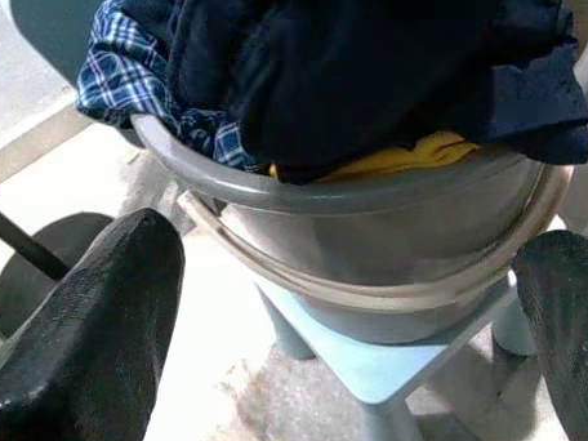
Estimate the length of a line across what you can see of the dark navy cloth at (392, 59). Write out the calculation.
Actual size: about 18.9 cm
Opposite edges: (169, 59), (574, 59)
Size in the image = 574 - 169 = 405 px
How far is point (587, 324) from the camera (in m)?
0.08
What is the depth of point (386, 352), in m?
0.54
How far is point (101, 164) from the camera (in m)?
1.18
